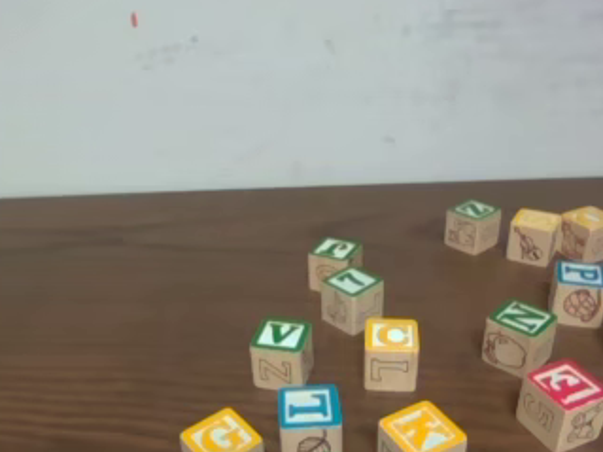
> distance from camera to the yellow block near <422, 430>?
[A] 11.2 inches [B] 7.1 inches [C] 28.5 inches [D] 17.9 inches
A
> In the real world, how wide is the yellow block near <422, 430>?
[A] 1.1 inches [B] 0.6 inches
A
